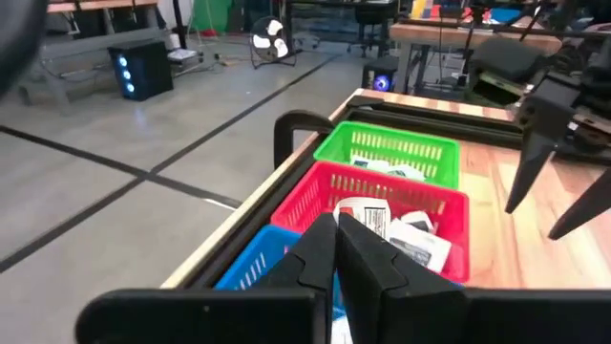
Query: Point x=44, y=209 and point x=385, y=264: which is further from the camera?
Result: point x=44, y=209
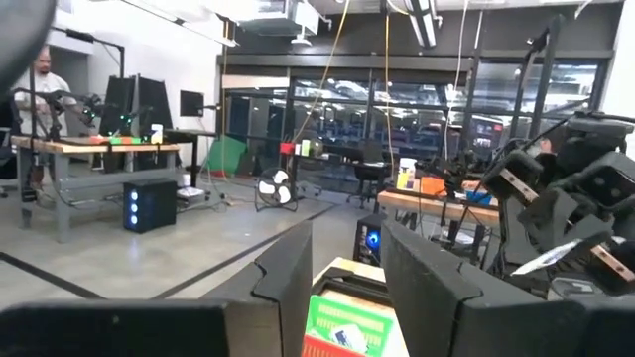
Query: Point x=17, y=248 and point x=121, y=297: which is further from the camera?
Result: point x=17, y=248
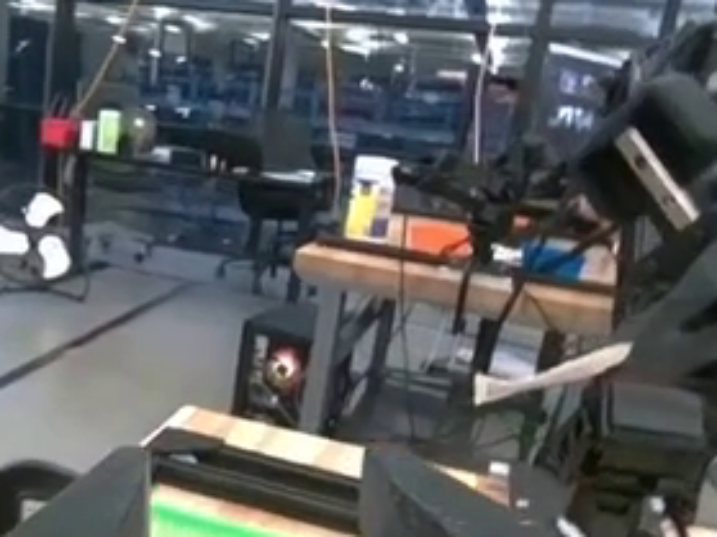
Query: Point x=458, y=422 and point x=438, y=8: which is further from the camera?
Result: point x=438, y=8
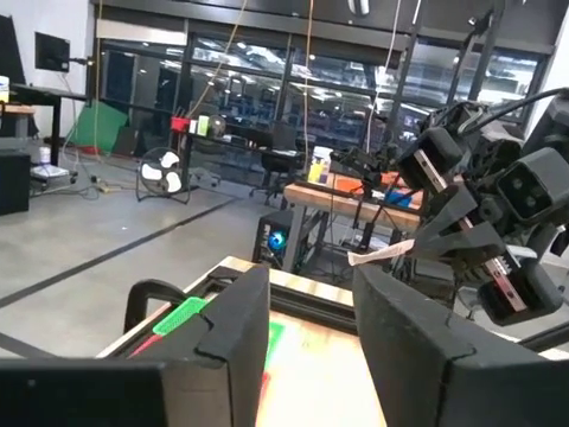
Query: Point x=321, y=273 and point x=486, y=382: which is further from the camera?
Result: point x=321, y=273
